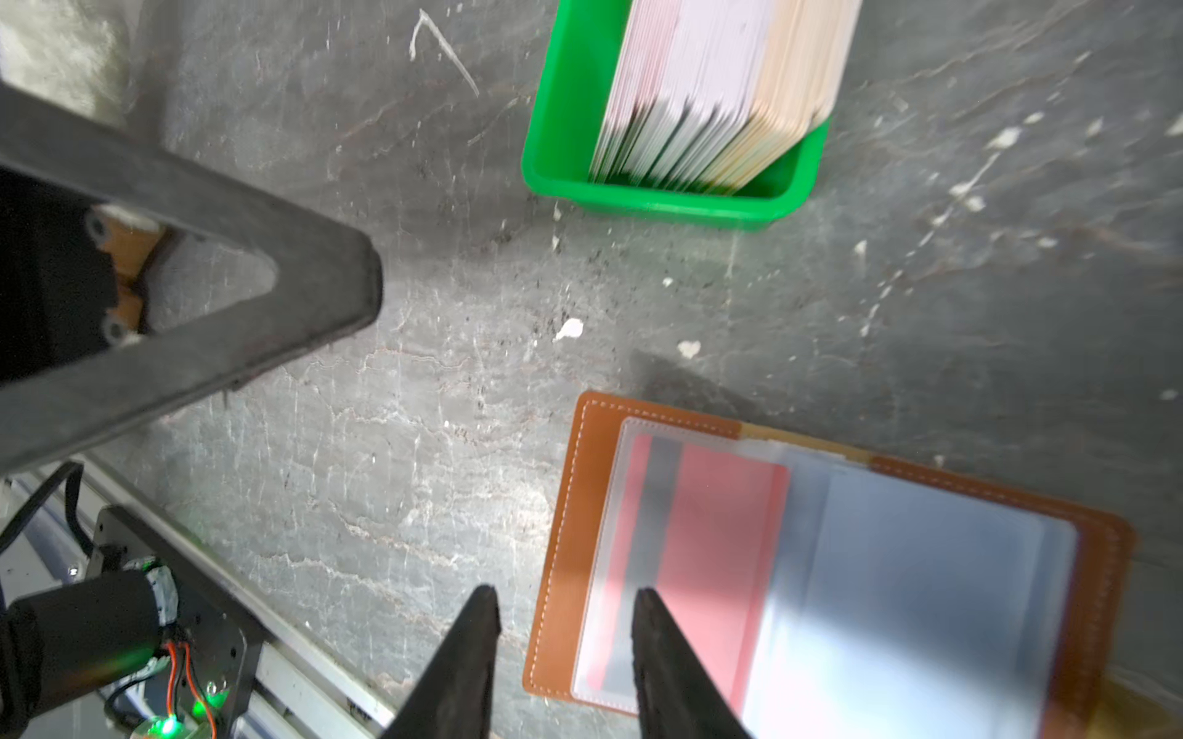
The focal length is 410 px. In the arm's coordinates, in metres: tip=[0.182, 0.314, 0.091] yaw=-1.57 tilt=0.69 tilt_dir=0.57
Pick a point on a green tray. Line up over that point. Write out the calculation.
Green tray: at (561, 98)
Spot straight below the gripper: (624, 542)
Offset right in the picture: about -0.018 m
Offset up in the picture: about 0.149 m
Picture right, in the arm's axes = (cos(yaw), sin(yaw)) = (cos(-1.57), sin(-1.57)) = (0.001, -1.000)
Picture up, in the arm's axes = (-sin(yaw), cos(yaw)) = (1.000, 0.001)
Move = offset right * picture right + offset up * picture up = -0.018 * (0.001, -1.000) + 0.149 * (1.000, 0.001) = (0.149, 0.018) m
New position = tip + move = (0.182, 0.314) + (0.149, 0.018) = (0.331, 0.332) m
Length of the move = sqrt(0.149^2 + 0.018^2) = 0.150 m
Lined up to begin with (within 0.02 m)? 0.150 >= 0.02, so no
